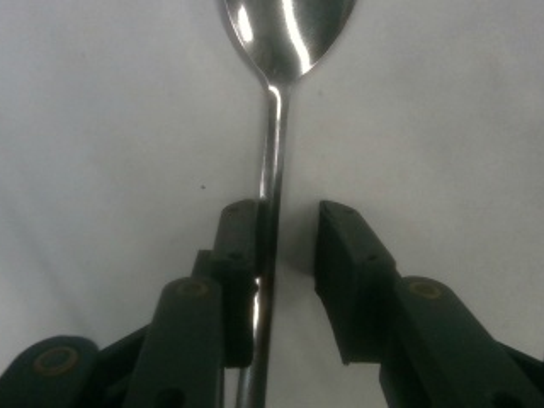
[request] Tell me the distance from the viewpoint to the spoon at (279, 51). Round it. Write numbers in words.
[reply] Nine centimetres.
[request] camera to the surface at (313, 131) distance pls
Round it. Write numbers in words.
[reply] Eleven centimetres.
[request] what is distance of the surface at (332, 213) to the camera
Round it. Write numbers in words.
[reply] Nine centimetres.
[request] Which is at less depth: the surface at (179, 289) or the surface at (325, 339)?
[reply] The surface at (179, 289).
[request] So how far away from us is the surface at (211, 152) in this picture? Round it. Write numbers in words.
[reply] Eleven centimetres.
[request] Range to the surface at (243, 135)? Round it. Write numbers in words.
[reply] Eleven centimetres.
[request] Give me the depth of the surface at (315, 208). Round it. Write numbers in words.
[reply] Eleven centimetres.
